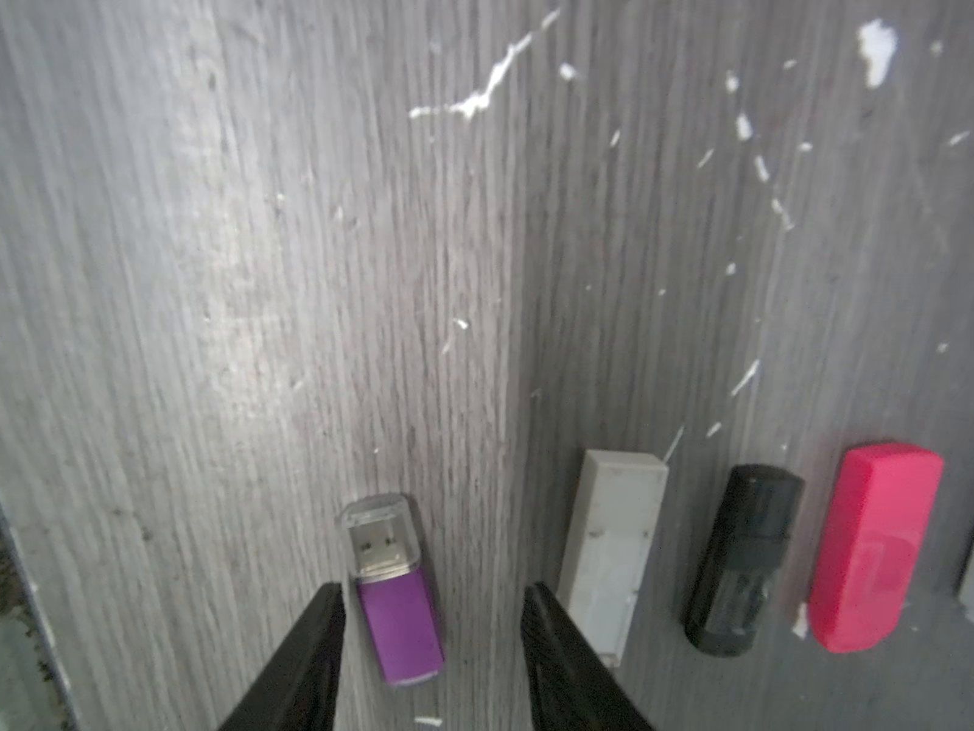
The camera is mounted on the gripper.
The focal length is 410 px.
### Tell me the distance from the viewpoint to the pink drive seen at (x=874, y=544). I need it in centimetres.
10.3 centimetres

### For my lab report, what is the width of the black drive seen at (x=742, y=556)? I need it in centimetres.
1.8 centimetres

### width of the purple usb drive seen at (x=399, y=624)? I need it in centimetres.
1.5 centimetres

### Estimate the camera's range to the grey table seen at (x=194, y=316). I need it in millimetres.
85 millimetres

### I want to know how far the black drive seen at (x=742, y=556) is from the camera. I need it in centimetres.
10.2 centimetres

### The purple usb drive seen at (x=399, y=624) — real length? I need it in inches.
1.8 inches

